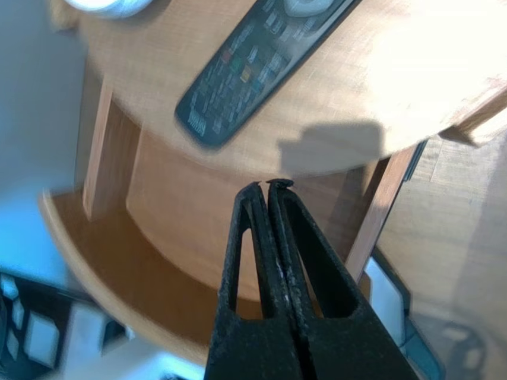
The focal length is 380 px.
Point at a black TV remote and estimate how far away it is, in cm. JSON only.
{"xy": [285, 26], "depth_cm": 25.8}
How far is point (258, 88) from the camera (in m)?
0.28
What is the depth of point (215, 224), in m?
0.42
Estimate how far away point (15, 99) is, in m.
0.85
